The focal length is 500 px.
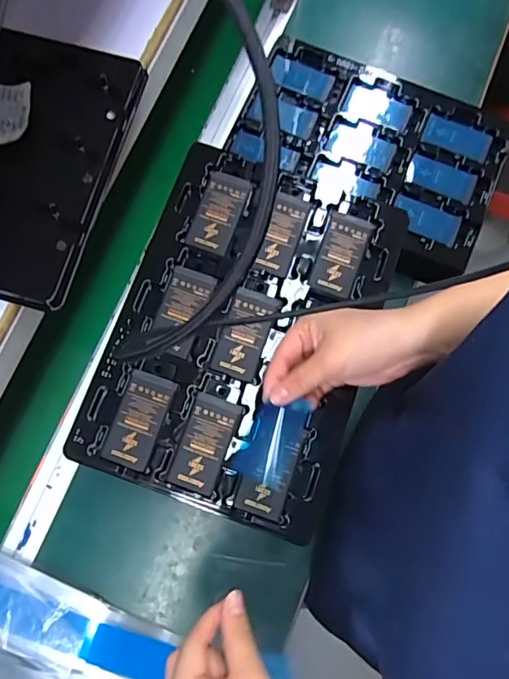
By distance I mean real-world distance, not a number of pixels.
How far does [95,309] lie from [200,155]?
24.3 cm

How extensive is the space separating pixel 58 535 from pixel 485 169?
665 millimetres

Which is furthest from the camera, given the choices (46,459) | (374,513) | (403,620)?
(46,459)

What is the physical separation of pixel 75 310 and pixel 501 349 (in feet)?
1.66

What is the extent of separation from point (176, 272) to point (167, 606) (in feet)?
1.17

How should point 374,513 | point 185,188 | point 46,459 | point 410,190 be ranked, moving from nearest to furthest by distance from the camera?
point 374,513
point 185,188
point 46,459
point 410,190

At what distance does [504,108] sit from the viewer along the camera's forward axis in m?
1.09

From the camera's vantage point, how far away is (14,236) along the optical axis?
1.278ft

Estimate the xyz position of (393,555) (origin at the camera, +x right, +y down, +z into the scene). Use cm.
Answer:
(7.4, 11.6, 26.4)

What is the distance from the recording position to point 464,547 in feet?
0.72

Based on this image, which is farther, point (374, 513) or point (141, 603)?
point (141, 603)

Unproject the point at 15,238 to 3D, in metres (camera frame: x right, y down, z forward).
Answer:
(-0.189, -0.079, 0.389)

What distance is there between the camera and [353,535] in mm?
335

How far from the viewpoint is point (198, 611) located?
0.52 metres

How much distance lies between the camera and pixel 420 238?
62.9 centimetres

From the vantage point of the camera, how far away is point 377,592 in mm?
262

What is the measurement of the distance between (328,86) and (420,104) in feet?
0.39

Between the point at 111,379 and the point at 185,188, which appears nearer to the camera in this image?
the point at 111,379

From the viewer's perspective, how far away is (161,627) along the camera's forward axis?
50.9cm

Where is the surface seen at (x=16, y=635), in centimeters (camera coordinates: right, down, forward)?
(-24.6, 30.6, 47.1)

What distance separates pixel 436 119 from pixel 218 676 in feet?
2.15

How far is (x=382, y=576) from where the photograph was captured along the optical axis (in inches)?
10.44

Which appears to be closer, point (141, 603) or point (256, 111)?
point (141, 603)
